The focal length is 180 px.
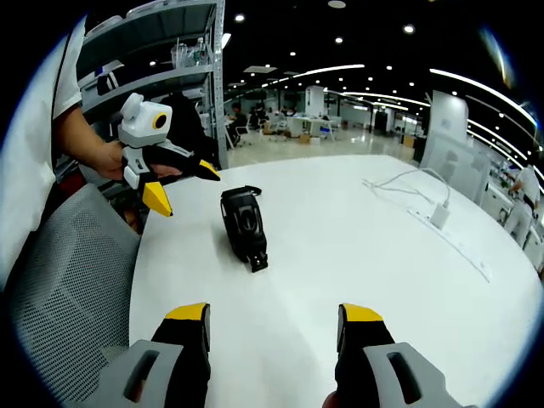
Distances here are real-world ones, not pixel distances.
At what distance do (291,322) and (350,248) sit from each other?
0.146m

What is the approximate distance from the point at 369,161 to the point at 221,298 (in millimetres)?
697

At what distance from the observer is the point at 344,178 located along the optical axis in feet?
1.555

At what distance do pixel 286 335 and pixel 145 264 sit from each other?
0.793 ft

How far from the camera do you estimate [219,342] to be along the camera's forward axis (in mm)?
143

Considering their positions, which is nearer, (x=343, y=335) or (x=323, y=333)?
(x=343, y=335)

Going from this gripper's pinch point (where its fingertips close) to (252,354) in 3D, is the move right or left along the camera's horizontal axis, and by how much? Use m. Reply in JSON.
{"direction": "left", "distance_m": 0.025}

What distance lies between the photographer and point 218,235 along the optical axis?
299 millimetres

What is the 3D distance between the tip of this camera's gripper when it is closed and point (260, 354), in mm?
74

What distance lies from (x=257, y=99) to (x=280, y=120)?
1.085 m

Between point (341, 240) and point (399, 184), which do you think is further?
point (399, 184)

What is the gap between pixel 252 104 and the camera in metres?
4.799

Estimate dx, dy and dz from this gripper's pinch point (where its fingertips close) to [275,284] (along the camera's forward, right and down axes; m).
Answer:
(0.082, -0.002, 0.021)

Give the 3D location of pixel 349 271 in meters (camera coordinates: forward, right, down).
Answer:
(0.219, 0.101, 0.074)

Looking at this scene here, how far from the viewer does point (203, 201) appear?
0.403 meters

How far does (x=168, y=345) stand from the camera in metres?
0.052

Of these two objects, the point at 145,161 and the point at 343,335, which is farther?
the point at 145,161

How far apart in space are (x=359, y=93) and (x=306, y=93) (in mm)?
1794

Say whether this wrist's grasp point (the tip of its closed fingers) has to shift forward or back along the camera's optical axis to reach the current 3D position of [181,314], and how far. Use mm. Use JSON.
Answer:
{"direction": "back", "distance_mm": 47}

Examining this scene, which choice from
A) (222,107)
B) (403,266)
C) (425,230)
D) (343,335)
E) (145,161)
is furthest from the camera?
(222,107)

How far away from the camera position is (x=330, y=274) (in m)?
0.218

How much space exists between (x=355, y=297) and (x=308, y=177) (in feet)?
1.153

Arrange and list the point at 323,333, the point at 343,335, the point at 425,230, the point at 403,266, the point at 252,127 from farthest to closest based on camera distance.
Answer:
1. the point at 252,127
2. the point at 425,230
3. the point at 403,266
4. the point at 323,333
5. the point at 343,335

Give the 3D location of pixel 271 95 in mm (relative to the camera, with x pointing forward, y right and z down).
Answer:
(4772, -88, -3814)

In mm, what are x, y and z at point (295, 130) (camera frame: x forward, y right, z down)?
(4163, 529, -2168)

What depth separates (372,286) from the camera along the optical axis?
19.6 centimetres

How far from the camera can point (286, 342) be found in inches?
5.80
